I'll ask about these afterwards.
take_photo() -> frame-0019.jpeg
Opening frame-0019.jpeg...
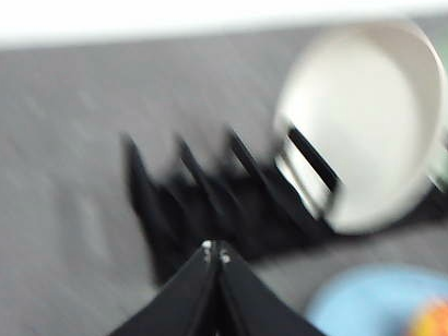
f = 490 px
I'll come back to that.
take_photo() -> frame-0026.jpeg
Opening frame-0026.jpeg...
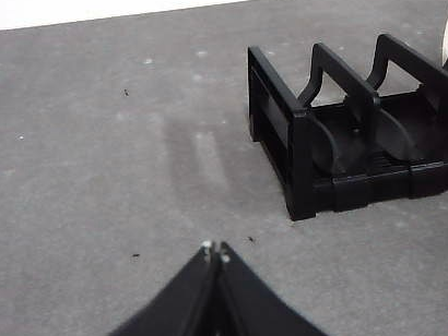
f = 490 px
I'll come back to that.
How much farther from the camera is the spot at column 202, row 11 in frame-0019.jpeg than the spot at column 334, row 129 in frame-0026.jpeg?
47.0cm.
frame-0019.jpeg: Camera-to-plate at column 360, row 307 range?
42.1cm.
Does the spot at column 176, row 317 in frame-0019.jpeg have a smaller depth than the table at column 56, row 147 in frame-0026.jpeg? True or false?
True.
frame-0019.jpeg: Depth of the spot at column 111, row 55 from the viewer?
76.3cm.
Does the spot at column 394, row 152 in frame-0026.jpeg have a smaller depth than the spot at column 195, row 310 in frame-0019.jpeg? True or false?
False.
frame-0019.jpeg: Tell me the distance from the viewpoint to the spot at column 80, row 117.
63.1cm.
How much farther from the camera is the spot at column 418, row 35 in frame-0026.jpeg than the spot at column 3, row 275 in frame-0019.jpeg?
16.0cm.
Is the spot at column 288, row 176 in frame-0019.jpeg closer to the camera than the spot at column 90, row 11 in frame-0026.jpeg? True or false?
True.
